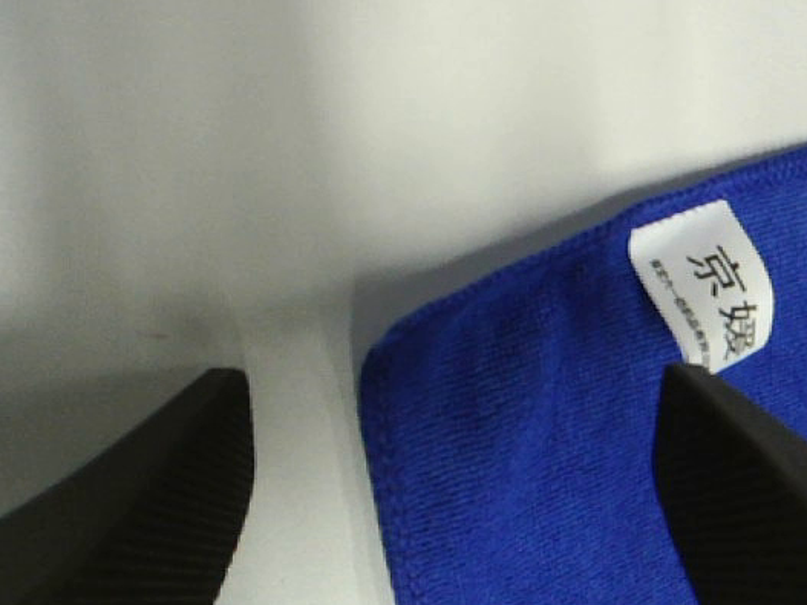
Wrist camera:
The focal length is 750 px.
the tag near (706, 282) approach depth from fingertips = 3.5 centimetres
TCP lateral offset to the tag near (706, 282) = 5.2 centimetres right
